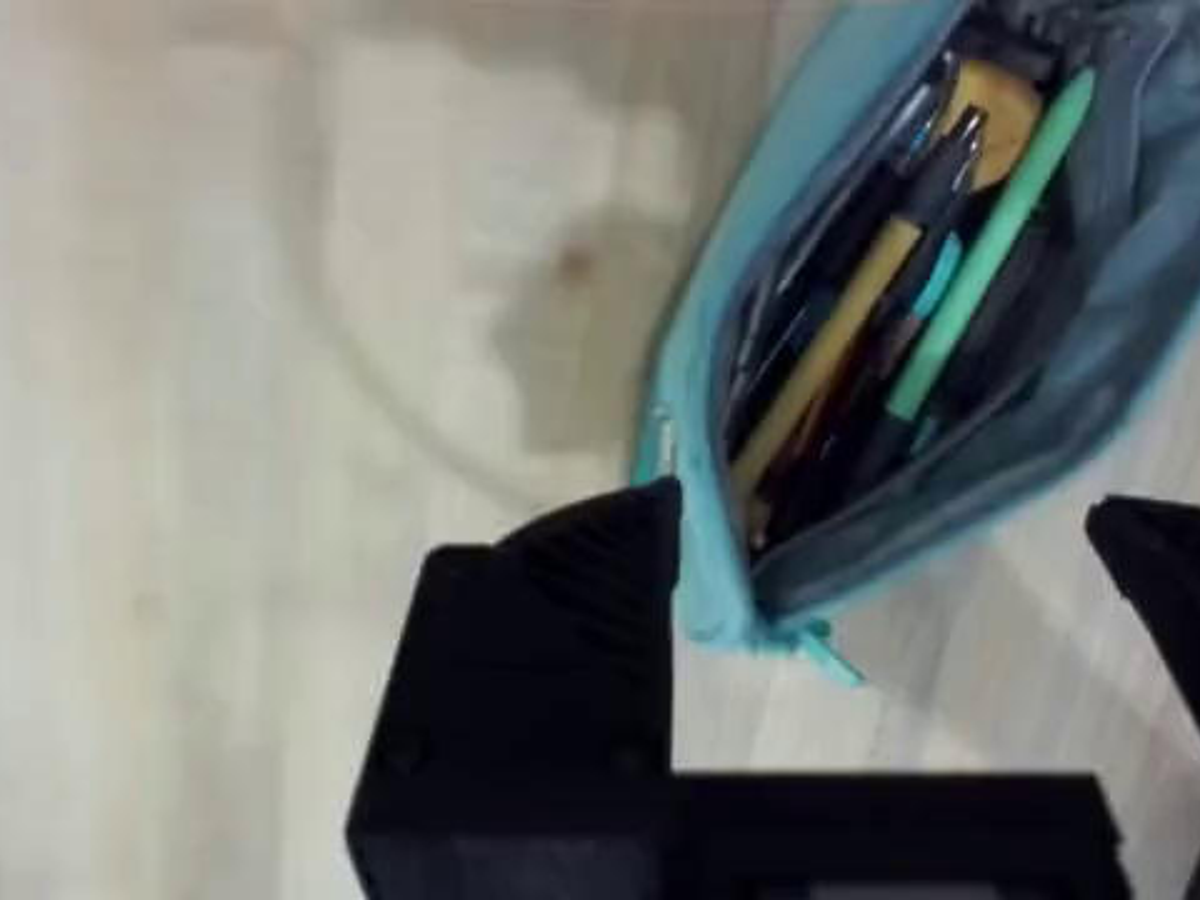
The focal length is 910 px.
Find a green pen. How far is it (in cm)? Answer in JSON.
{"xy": [1071, 108], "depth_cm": 26.6}
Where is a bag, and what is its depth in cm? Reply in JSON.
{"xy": [1171, 166], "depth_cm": 24.3}
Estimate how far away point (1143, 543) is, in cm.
18.3
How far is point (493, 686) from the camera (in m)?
0.138
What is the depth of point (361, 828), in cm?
12.1
